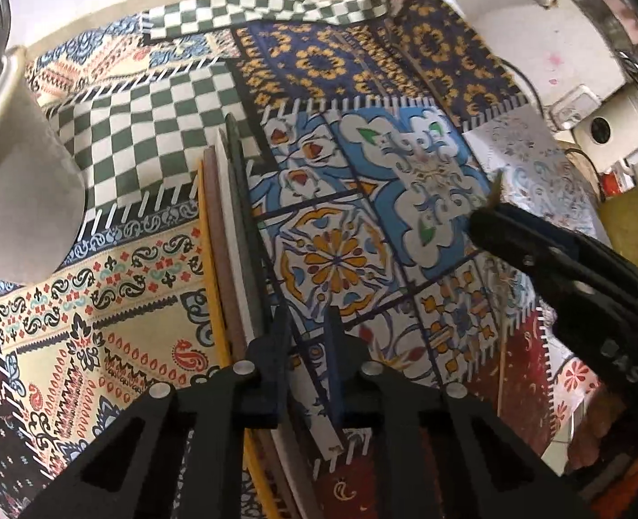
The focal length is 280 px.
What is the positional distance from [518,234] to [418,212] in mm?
77

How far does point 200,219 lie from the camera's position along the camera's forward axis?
0.415 ft

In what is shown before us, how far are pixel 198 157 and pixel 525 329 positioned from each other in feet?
0.88

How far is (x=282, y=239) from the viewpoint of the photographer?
136mm

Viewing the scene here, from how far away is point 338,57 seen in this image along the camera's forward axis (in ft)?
0.62

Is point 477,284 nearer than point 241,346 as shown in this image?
No

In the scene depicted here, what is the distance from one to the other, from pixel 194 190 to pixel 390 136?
0.14 metres

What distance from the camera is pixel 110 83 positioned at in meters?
0.12

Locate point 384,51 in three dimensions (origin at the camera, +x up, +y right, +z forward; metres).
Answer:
(0.208, 0.069, 0.215)

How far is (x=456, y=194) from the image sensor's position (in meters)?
0.18

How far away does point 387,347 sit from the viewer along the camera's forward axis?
14.0cm

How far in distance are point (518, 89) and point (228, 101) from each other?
0.21m

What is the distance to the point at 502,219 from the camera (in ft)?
0.33

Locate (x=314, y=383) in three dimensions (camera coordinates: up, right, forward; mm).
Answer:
(-61, -2, 125)

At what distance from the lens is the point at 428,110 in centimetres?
20.4

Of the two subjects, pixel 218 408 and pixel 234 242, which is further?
pixel 234 242

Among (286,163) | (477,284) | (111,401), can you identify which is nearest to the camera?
(111,401)

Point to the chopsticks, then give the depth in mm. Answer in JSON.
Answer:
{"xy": [234, 244], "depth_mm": 125}
